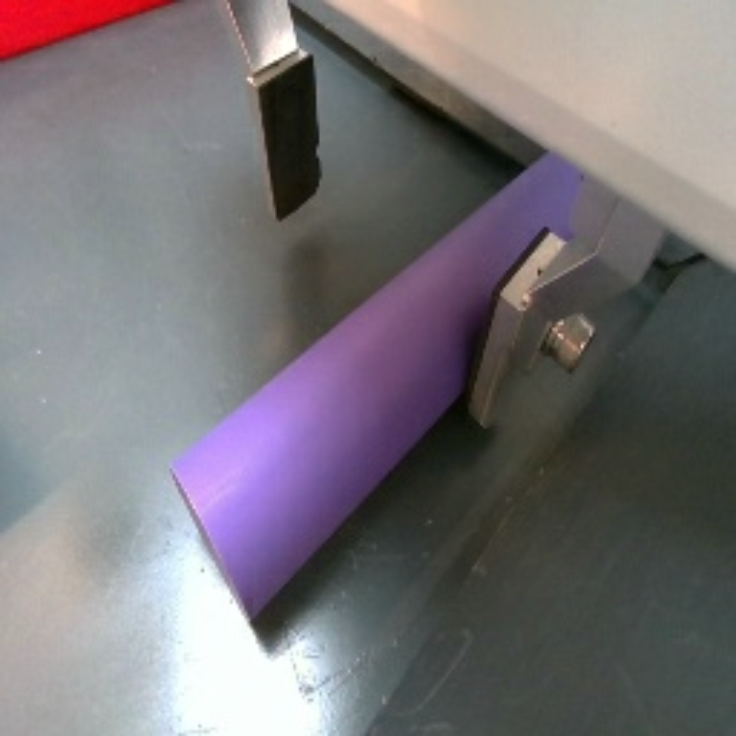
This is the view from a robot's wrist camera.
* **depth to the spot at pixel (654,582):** 3.2 inches
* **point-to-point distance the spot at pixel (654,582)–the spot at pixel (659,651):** 0.4 inches
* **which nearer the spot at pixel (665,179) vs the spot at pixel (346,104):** The spot at pixel (665,179)
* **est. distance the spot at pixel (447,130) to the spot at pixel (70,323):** 6.8 inches
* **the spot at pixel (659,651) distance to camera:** 2.9 inches
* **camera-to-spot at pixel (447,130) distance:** 8.5 inches
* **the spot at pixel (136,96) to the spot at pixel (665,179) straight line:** 9.3 inches
